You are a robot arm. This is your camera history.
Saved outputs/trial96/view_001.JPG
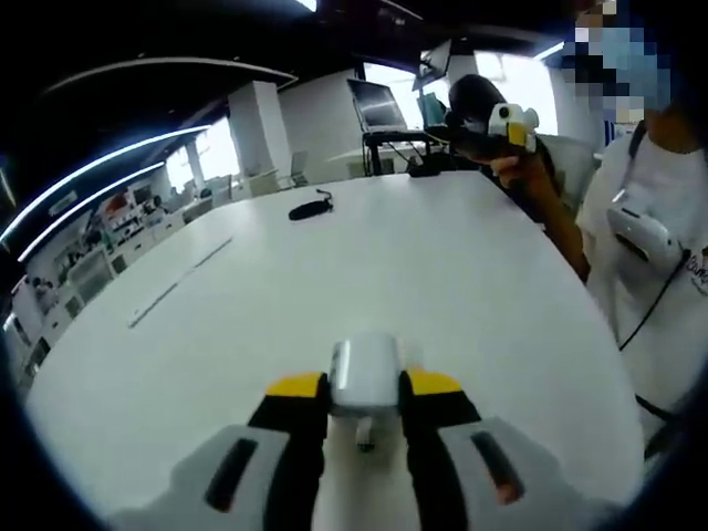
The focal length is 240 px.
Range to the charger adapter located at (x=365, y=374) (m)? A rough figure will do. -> 0.1
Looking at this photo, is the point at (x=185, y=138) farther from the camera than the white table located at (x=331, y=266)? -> Yes
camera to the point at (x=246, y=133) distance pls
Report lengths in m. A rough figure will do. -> 3.5
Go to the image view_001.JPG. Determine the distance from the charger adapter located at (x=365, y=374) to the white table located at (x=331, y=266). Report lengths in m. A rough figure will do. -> 0.2
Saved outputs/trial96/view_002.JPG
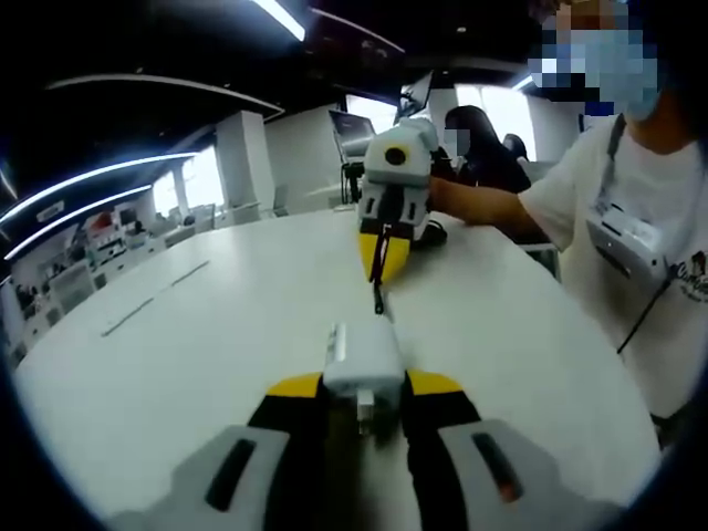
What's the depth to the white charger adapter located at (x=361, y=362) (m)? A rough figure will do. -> 0.1
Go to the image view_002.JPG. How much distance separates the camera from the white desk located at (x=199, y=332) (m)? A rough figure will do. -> 0.2
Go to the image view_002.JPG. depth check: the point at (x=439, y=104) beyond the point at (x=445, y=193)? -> Yes
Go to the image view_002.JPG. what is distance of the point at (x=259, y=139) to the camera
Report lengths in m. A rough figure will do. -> 3.8
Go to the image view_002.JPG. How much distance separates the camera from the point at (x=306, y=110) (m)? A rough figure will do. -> 4.2
